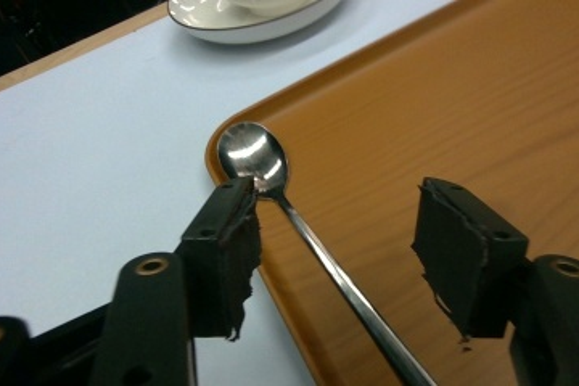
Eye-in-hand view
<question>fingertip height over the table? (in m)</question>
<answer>0.06m.</answer>
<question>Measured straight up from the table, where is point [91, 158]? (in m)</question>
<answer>0.00m.</answer>
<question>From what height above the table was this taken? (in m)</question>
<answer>0.16m.</answer>
